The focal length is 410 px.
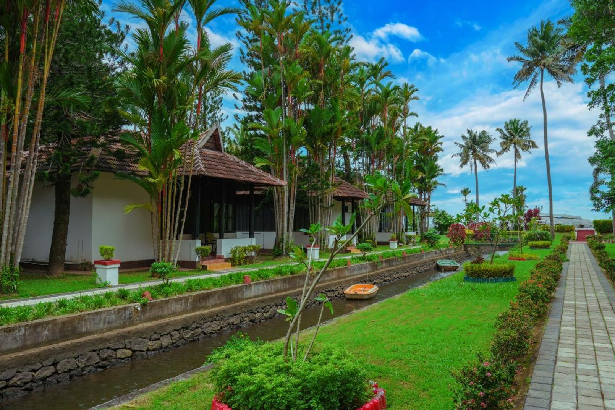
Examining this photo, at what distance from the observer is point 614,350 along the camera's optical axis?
5357mm

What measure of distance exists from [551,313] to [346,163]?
2264 cm

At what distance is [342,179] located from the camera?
27.9 metres

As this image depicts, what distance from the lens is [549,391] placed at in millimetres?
4082

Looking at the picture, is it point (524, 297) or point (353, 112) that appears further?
point (353, 112)

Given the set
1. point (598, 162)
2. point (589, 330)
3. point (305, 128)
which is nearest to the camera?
point (589, 330)

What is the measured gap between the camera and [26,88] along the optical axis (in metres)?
9.39

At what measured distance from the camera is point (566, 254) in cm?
2041

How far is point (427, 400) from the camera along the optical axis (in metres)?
4.12

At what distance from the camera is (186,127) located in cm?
1123

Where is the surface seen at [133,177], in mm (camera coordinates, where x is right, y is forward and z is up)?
(-4837, 11719, 762)

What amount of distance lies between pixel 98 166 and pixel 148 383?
7699 millimetres

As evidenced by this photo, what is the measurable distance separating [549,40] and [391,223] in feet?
58.1

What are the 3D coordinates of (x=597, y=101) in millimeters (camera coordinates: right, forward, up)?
(8518, 11561, 3041)

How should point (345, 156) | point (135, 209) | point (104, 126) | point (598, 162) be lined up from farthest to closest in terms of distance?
point (345, 156) → point (598, 162) → point (135, 209) → point (104, 126)

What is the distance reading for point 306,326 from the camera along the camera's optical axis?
10.2m

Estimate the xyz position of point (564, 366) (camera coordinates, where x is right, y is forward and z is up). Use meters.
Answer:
(3.09, 4.79, -1.94)

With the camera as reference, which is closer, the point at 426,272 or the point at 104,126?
the point at 104,126

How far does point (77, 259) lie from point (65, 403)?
26.2ft

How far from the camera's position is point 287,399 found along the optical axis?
364 centimetres

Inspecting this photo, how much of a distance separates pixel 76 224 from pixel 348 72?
14.8 m

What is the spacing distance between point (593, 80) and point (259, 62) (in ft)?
54.7

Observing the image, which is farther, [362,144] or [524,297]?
[362,144]
